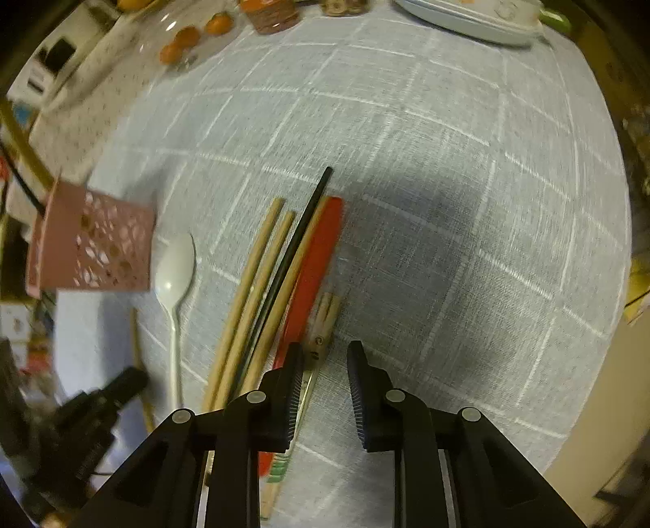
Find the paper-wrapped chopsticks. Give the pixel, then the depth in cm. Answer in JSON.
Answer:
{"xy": [322, 325], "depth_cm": 12.8}

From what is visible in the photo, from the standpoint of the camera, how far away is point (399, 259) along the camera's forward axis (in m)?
0.12

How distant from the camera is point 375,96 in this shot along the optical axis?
13.3 centimetres

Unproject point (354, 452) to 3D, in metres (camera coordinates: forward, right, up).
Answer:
(0.121, 0.016, -0.097)

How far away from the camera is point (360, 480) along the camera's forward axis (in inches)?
4.65

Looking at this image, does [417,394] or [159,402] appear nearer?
[417,394]

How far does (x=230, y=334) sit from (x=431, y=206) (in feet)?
0.45

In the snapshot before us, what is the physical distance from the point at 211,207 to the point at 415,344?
154 mm

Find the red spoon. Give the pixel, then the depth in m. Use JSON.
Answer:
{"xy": [313, 267], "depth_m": 0.129}

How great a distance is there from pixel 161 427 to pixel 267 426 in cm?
3.7

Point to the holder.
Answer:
(89, 252)

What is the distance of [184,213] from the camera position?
159 mm

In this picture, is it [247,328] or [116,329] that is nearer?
[247,328]

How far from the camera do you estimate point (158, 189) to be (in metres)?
0.17

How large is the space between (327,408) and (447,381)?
67mm

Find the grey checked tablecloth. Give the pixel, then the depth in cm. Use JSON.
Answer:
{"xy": [447, 202], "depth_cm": 12.0}

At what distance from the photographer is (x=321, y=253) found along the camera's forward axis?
0.422ft

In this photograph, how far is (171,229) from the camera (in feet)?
0.53

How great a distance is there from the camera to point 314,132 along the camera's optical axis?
0.462ft

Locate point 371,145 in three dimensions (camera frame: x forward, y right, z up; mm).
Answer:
(132, 27, 84)
